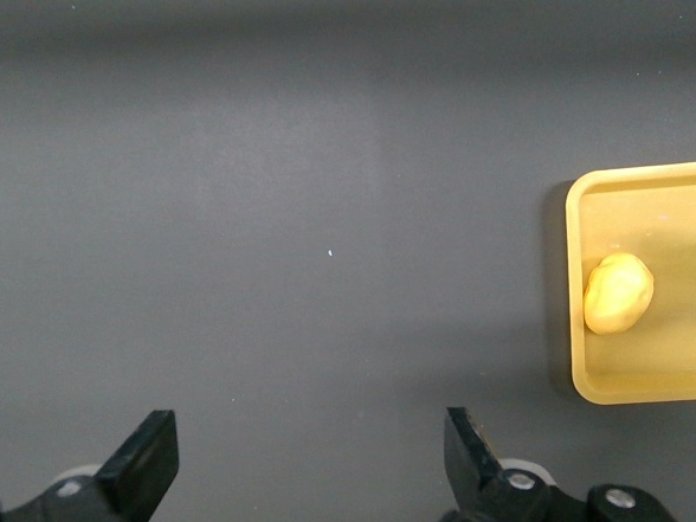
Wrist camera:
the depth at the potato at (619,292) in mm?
491

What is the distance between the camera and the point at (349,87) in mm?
534

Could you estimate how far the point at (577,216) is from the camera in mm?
502

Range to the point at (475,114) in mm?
530

